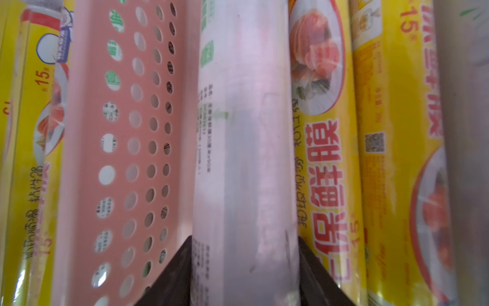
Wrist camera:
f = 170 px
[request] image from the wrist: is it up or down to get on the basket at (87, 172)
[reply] Up in the wrist-cam view.
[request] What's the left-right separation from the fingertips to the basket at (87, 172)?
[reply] 0.073 metres left or so.
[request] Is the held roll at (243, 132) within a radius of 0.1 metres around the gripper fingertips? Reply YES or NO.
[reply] YES
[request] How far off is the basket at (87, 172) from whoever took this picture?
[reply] Close to 0.081 metres.
